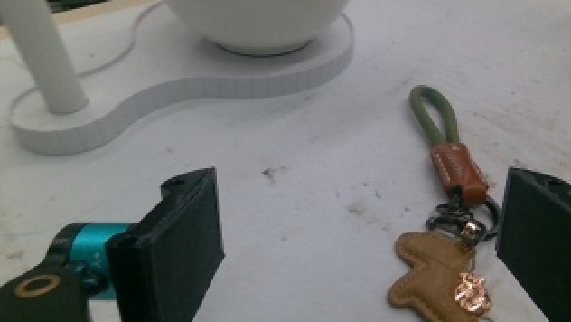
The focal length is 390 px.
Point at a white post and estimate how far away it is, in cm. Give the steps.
Location: (33, 28)
Edge pixels: (16, 47), (55, 27)
Size in the image = √((55 − 16)² + (47 − 27)²) = 44 px
Actual size ≈ 2.0 cm
Depth = focal length × actual size / size in the image = 390 × 2.0 / 44 = 17.7 cm
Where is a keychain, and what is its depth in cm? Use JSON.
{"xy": [441, 288], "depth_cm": 16.0}
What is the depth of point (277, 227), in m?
0.182
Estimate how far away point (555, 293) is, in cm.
8.4
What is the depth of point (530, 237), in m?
0.093
